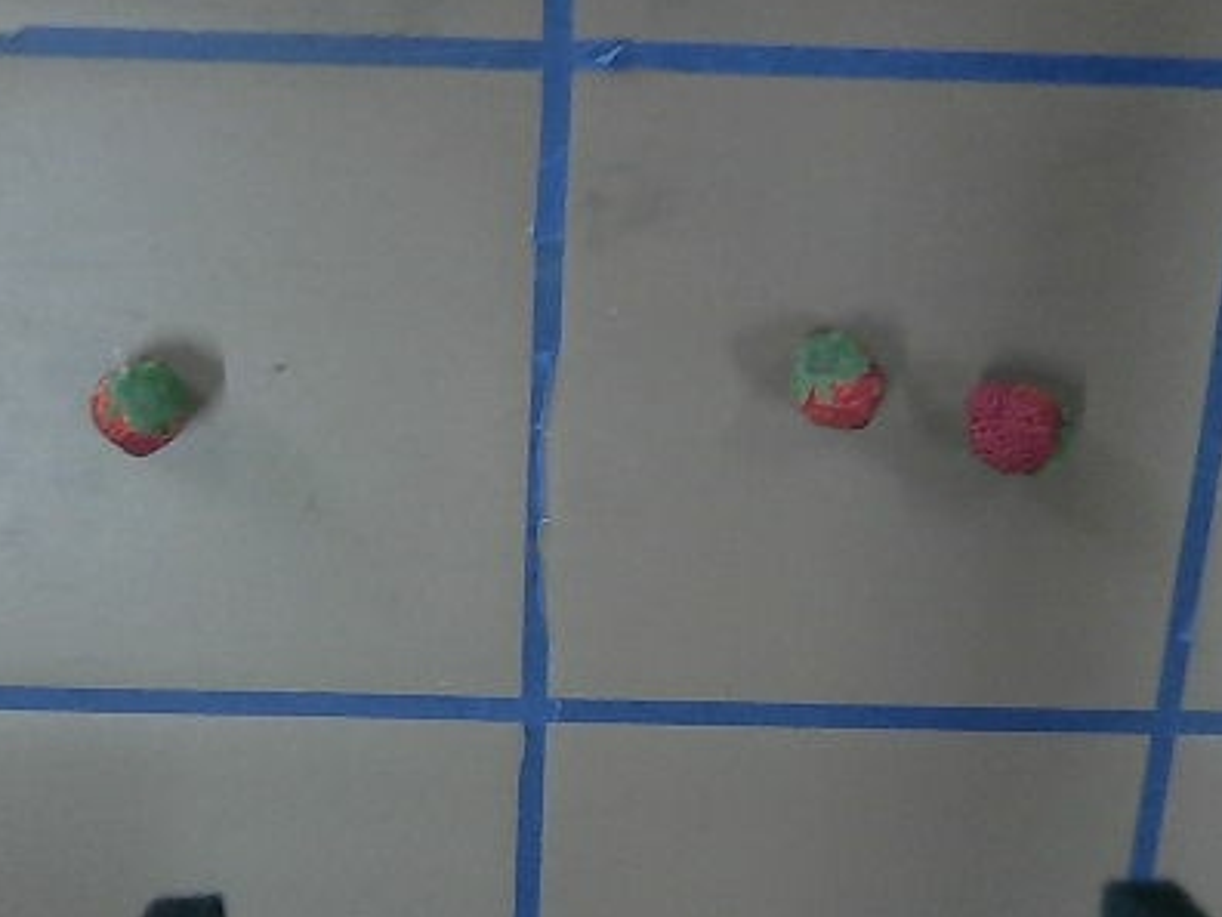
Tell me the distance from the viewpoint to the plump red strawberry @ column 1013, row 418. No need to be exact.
48 centimeters.

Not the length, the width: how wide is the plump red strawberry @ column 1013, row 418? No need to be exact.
3 centimeters.

